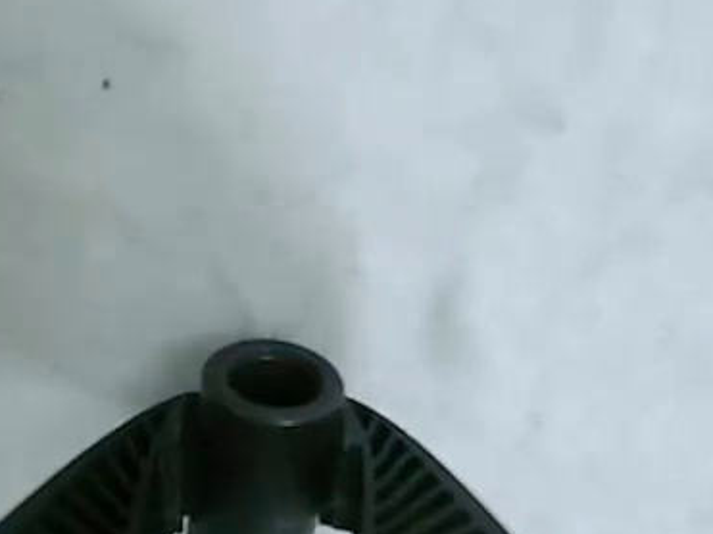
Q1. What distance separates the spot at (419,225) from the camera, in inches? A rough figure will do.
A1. 4in.

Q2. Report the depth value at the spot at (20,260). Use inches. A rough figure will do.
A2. 5in.

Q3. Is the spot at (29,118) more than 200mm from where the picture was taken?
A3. No.

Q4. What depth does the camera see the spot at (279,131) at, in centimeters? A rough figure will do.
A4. 11cm.

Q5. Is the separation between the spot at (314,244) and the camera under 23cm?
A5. Yes.

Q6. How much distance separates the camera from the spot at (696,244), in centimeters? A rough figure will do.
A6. 11cm.

